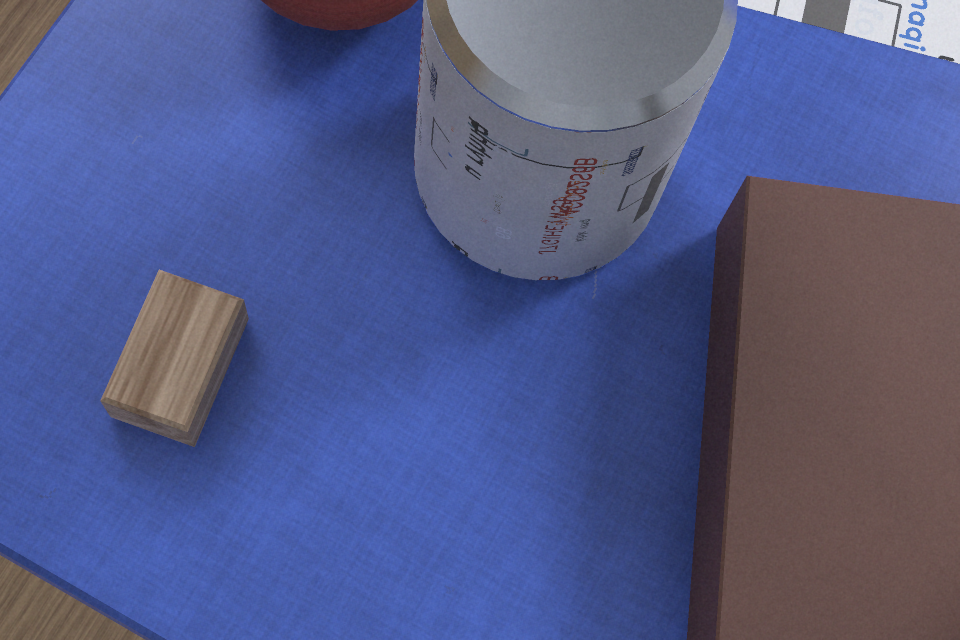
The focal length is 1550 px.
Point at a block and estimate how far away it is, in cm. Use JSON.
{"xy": [175, 358], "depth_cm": 41.9}
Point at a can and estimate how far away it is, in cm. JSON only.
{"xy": [557, 122], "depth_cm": 35.2}
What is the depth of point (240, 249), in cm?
45.0
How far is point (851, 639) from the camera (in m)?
0.386
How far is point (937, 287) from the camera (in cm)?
41.7
